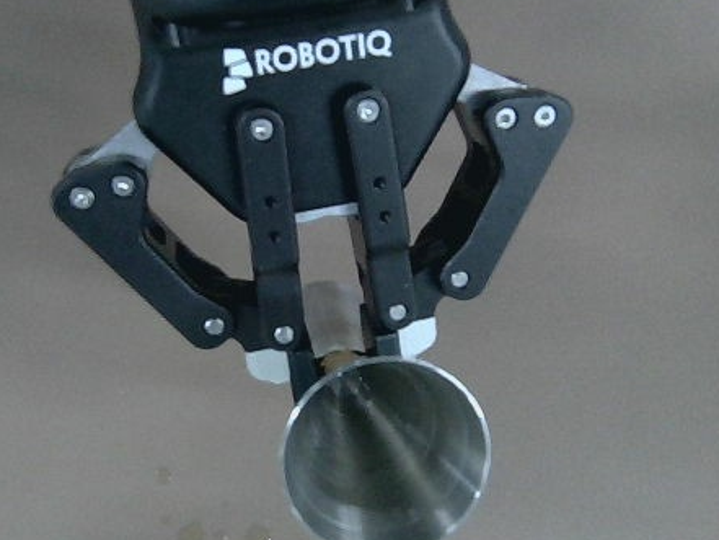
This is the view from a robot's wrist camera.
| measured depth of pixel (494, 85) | 21.4 centimeters. |
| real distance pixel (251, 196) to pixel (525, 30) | 27.5 centimeters. |
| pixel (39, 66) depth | 37.7 centimeters. |
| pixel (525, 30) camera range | 41.9 centimeters. |
